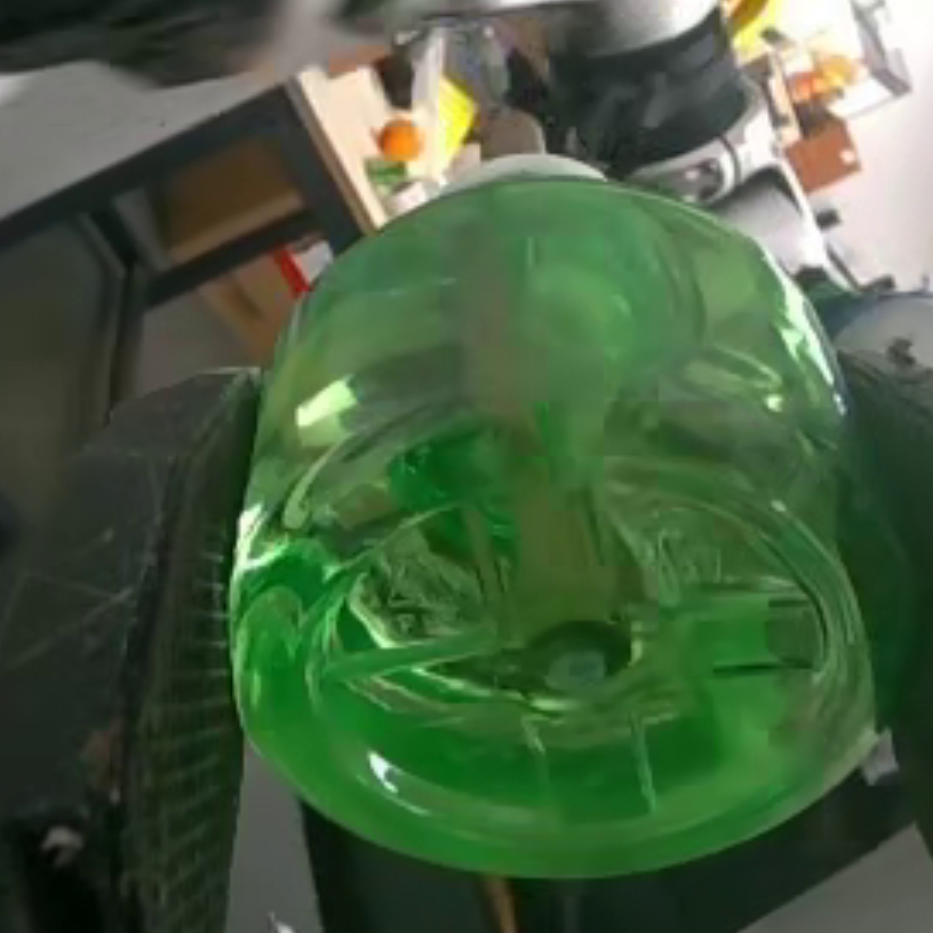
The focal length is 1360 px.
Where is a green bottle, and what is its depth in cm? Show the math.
Location: (550, 636)
Edge pixels: (502, 179), (575, 875)
Span in pixels = sqrt((575 - 502)^2 + (875 - 179)^2) = 700 px
True span ≈ 4.9 cm
Depth = focal length * true span / span in pixels = 1360 * 4.9 / 700 = 9.5 cm
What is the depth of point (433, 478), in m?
0.087
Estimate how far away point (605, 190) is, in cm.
10.2
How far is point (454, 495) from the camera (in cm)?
8.8
